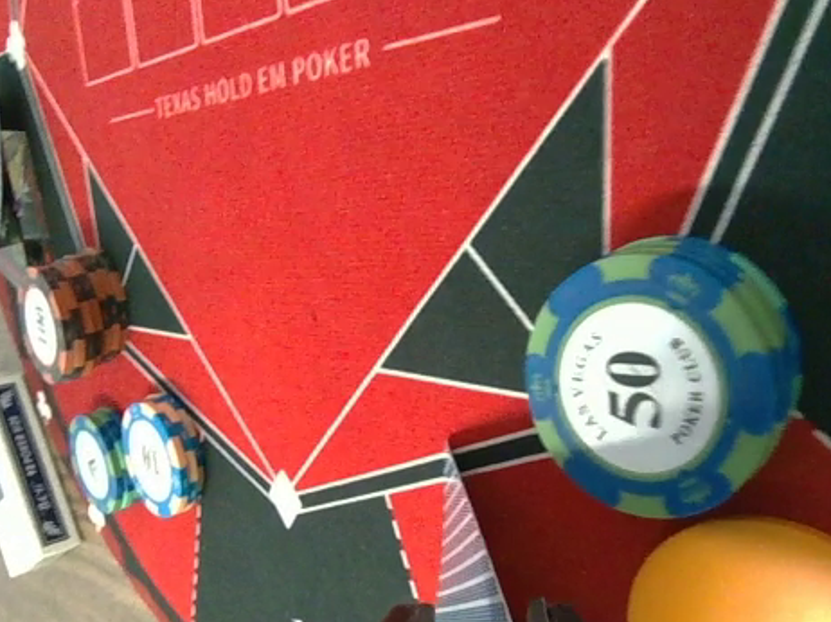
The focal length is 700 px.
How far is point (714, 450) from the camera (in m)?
0.10
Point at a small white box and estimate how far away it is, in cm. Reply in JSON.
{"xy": [29, 509], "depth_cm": 32.3}
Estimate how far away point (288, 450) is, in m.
0.19
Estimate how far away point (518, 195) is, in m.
0.13
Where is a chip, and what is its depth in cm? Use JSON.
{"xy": [160, 435], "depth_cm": 22.3}
